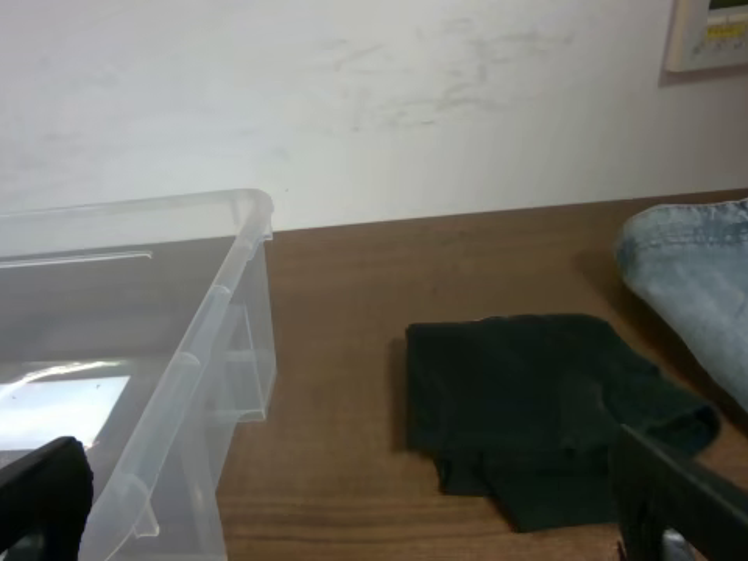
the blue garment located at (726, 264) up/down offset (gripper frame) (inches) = 2.7 down
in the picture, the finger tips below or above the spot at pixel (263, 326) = below
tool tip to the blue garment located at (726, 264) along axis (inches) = 10.3
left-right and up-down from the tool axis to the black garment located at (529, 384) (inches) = 4.6 to the right and 4.4 down
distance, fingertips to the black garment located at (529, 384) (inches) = 9.4
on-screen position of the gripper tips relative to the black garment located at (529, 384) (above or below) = below
